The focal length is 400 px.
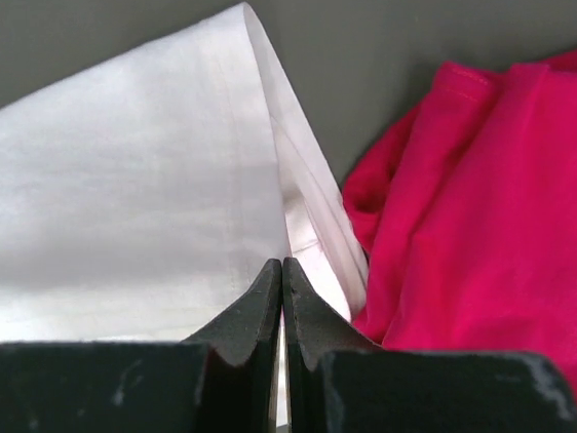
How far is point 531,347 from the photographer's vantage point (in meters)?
0.183

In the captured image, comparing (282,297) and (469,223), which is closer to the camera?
(282,297)

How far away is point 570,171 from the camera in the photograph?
6.27 inches

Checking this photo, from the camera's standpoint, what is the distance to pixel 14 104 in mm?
220

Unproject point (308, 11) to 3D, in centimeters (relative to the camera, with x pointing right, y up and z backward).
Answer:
(1.0, 10.3, -20.0)

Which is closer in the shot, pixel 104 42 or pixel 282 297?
pixel 282 297

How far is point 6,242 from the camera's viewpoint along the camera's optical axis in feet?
0.789

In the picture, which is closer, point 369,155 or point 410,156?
point 410,156

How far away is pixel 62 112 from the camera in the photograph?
0.220m

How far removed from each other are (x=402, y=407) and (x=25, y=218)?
0.869 ft

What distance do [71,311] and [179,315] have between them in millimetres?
67

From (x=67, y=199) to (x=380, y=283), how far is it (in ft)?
0.603

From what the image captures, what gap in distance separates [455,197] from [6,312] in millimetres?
265

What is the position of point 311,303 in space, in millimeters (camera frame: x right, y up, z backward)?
(6, -21, -99)

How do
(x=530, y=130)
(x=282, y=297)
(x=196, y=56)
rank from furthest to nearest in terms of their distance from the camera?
(x=196, y=56) > (x=530, y=130) > (x=282, y=297)

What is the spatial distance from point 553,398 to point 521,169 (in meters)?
0.152

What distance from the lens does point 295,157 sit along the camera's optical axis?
0.216 metres

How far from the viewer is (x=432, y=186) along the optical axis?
18.2 cm

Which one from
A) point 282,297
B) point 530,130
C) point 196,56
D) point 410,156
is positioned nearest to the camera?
point 282,297

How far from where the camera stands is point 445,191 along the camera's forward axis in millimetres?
178

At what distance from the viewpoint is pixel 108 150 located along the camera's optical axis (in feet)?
0.735

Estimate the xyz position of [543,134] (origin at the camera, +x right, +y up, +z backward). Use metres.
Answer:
(0.102, 0.032, -0.157)

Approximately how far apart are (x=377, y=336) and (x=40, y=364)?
0.198 meters
